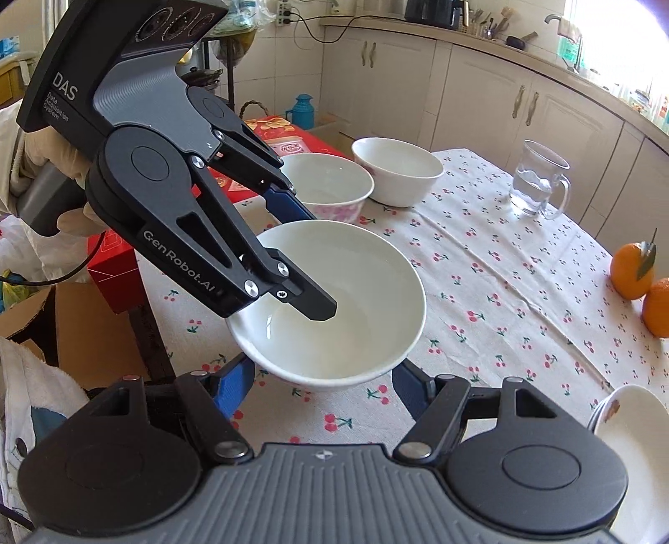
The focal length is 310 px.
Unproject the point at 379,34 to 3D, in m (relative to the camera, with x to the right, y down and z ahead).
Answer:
(0.272, -1.232, 1.128)

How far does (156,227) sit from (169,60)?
0.095 m

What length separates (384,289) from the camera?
0.165m

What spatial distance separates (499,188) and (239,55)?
115.3cm

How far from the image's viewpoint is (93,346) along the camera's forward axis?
432mm

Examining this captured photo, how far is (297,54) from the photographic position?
139.4 cm

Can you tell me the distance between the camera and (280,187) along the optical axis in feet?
0.648

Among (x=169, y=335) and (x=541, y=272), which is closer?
(x=169, y=335)

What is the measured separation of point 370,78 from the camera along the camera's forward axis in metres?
1.332

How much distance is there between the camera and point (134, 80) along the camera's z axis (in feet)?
0.298

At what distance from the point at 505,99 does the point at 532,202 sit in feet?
2.817

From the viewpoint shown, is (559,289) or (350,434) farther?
(559,289)

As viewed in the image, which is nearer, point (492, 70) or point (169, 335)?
point (169, 335)

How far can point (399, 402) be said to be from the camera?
193 millimetres

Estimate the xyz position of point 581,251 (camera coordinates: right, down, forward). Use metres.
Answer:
(0.383, -0.053, 0.343)

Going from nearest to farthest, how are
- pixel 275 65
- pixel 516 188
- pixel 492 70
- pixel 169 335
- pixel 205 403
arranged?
pixel 205 403 < pixel 169 335 < pixel 516 188 < pixel 492 70 < pixel 275 65

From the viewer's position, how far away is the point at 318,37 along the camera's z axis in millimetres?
1360

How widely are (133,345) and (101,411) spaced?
52.7 cm

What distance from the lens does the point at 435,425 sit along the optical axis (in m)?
0.064

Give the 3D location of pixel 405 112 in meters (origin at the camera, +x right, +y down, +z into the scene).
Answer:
(0.393, -0.838, 1.286)

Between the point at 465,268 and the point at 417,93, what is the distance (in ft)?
4.169

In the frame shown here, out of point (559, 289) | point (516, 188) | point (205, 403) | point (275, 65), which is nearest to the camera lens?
point (205, 403)

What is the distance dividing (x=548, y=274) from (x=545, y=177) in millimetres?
147
